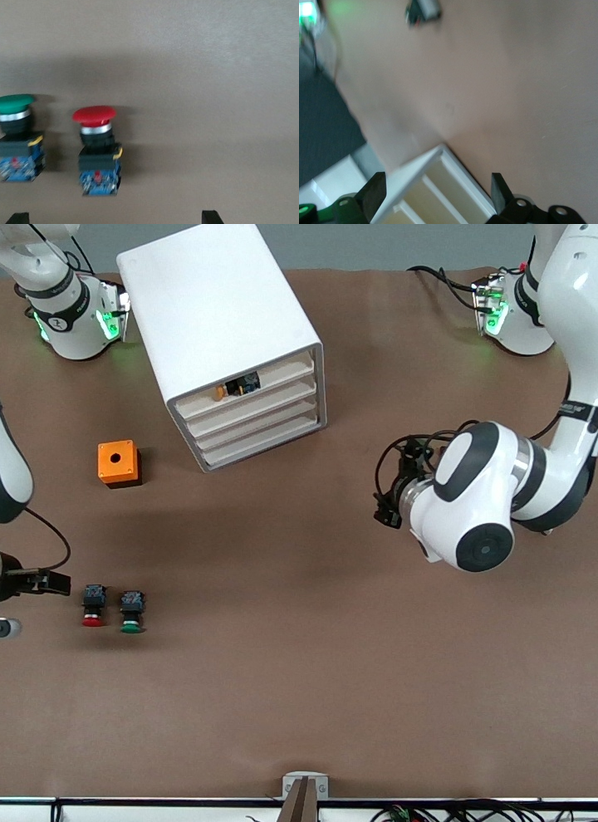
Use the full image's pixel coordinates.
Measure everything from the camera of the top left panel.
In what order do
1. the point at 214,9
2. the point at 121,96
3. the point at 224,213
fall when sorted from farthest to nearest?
the point at 224,213 > the point at 121,96 > the point at 214,9

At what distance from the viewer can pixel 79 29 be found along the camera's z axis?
0.875 feet

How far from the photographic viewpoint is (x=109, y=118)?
0.255 m

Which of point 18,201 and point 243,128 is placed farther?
point 18,201

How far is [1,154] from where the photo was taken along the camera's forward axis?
0.864ft

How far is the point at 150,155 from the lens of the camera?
29.0 cm

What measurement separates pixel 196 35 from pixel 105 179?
0.503ft

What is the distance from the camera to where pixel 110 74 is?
0.275 m

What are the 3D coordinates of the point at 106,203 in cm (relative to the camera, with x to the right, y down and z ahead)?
(-4.5, 9.5, 30.3)

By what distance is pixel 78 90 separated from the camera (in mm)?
279

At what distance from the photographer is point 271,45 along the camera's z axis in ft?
0.863

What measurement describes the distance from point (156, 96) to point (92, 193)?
0.108 meters

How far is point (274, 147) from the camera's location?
11.13 inches

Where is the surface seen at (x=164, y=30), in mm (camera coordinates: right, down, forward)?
(14, -74, 264)

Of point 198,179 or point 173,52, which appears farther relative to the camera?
point 198,179

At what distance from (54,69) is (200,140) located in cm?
15.6

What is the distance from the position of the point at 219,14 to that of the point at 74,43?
134 millimetres
